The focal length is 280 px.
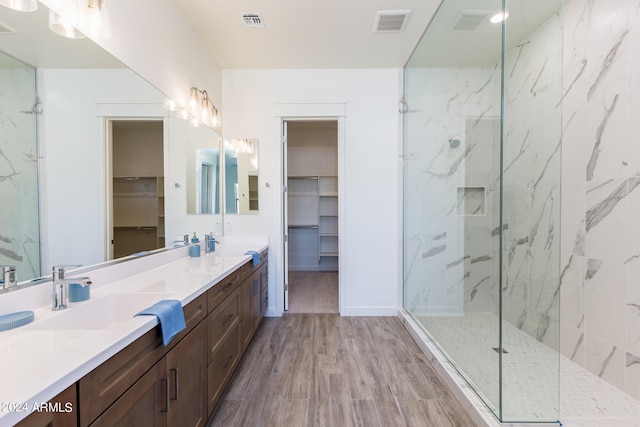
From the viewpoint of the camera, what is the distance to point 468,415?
167cm

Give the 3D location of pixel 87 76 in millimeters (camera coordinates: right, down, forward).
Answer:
(-1180, -695, 1397)

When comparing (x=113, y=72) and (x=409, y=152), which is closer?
(x=113, y=72)

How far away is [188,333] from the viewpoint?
4.31 feet

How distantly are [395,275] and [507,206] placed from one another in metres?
1.76

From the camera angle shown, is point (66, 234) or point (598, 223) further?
point (598, 223)

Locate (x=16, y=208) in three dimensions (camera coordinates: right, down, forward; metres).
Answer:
(-1.20, -0.02, 1.09)

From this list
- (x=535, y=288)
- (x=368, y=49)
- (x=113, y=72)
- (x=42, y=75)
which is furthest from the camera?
(x=368, y=49)

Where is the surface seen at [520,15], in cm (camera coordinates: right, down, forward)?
(119, -118, 164)

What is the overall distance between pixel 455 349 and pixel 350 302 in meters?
1.32

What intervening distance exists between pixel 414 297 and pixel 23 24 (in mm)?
3349

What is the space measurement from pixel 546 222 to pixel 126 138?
2647 millimetres

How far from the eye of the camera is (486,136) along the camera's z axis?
196cm

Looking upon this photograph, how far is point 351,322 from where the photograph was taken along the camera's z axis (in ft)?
10.1

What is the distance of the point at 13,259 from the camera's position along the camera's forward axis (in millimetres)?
1079

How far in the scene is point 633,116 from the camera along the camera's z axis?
5.95 ft

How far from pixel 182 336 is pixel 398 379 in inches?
62.4

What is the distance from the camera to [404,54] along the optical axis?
9.73 feet

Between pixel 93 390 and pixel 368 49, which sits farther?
pixel 368 49

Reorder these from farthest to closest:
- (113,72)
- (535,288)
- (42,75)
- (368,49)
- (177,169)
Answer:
(368,49) > (177,169) > (535,288) > (113,72) > (42,75)

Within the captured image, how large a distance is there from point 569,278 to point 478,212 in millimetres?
927

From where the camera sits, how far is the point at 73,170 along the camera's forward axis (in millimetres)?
1329

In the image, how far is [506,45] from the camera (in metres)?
1.66
